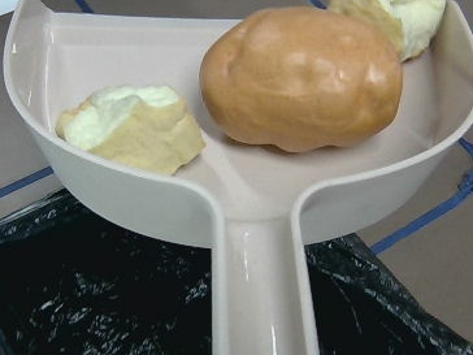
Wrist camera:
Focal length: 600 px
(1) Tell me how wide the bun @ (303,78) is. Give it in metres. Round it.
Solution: Approximately 0.08 m.
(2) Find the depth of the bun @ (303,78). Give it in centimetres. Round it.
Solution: The depth is 22 cm.
